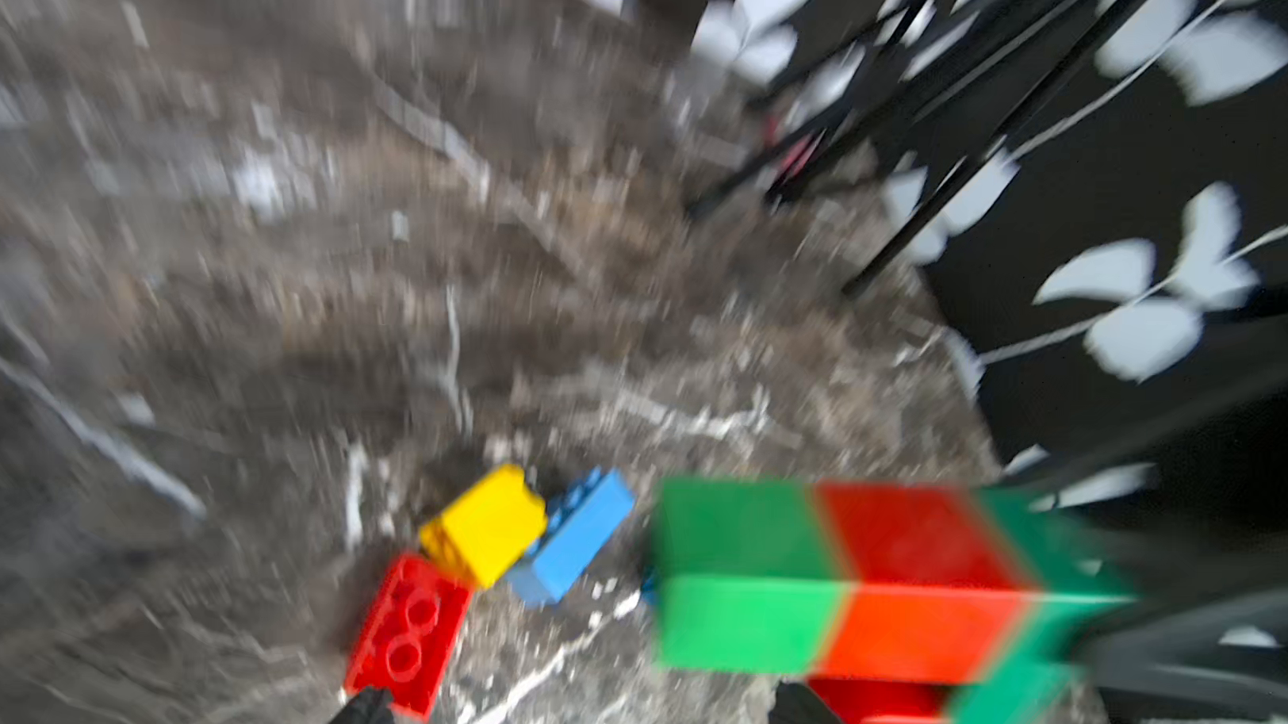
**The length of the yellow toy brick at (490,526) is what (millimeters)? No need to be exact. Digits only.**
49

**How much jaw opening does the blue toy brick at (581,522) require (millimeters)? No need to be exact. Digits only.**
26

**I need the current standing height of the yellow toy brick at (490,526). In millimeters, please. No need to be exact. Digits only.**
32

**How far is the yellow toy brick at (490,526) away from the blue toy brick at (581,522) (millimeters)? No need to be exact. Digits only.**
45

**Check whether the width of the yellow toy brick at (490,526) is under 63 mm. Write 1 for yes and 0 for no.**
1

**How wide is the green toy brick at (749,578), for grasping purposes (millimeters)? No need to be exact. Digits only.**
39

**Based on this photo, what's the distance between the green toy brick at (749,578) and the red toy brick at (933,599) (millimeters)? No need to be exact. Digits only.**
39

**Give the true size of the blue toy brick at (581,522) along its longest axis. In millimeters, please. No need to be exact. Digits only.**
71

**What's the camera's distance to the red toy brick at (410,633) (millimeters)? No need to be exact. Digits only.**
205

